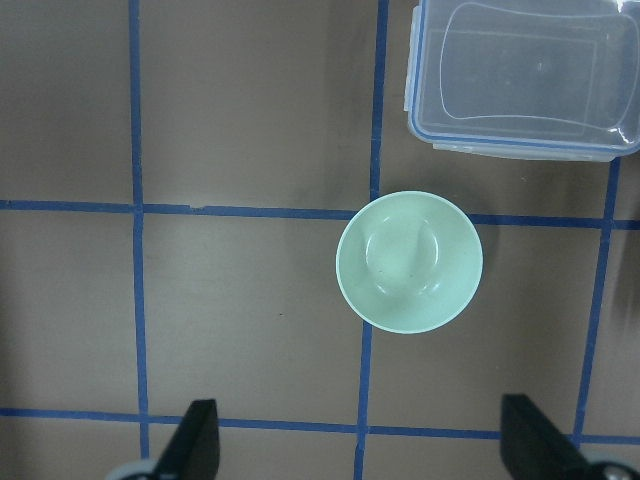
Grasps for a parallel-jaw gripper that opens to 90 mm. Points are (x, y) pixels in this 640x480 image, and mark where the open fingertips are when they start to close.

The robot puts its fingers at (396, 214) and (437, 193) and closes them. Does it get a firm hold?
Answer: No

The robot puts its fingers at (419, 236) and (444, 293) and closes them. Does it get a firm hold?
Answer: No

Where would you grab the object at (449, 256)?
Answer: [[425, 256], [490, 254]]

